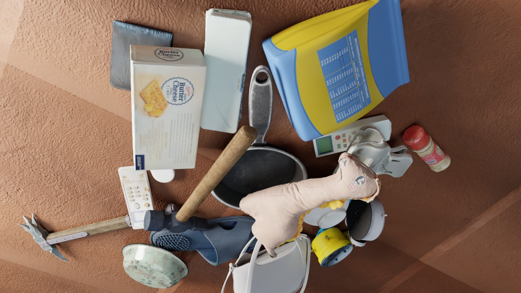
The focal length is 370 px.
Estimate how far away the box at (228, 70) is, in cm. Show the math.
Opposite edges: (229, 9), (218, 131)
True size across the line of sight ≈ 19.5 cm
Size in the image = √((229 - 218)² + (131 - 9)²) = 122 px
Depth = focal length · true size / size in the image = 370 · 19.5 / 122 = 59.1 cm
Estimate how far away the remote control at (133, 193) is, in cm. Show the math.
Opposite edges: (127, 166), (143, 228)
True size across the line of sight ≈ 12.7 cm
Size in the image = √((143 - 127)² + (228 - 166)²) = 64 px
Depth = focal length · true size / size in the image = 370 · 12.7 / 64 = 73.4 cm
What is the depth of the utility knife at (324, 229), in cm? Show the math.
Opposite edges: (344, 200), (316, 237)
True size across the line of sight ≈ 10.2 cm
Size in the image = √((344 - 316)² + (237 - 200)²) = 46 px
Depth = focal length · true size / size in the image = 370 · 10.2 / 46 = 82.0 cm
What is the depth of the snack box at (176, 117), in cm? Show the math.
Opposite edges: (167, 47), (167, 169)
True size across the line of sight ≈ 19.5 cm
Size in the image = 169 - 47 = 122 px
Depth = focal length · true size / size in the image = 370 · 19.5 / 122 = 59.1 cm
